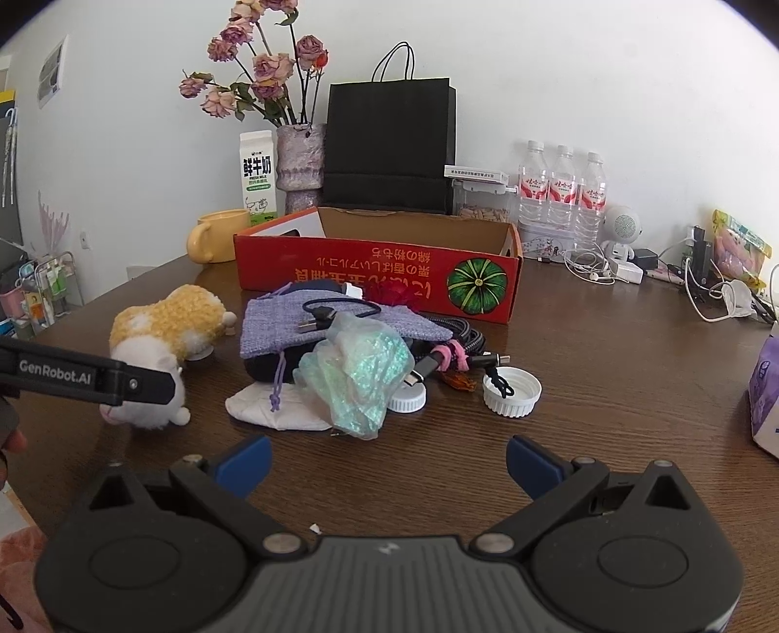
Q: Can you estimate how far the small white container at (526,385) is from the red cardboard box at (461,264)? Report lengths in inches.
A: 5.7 in
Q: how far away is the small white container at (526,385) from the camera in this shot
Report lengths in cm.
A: 24.5 cm
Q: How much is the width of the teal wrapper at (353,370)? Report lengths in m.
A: 0.050 m
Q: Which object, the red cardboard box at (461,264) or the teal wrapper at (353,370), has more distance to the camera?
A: The red cardboard box
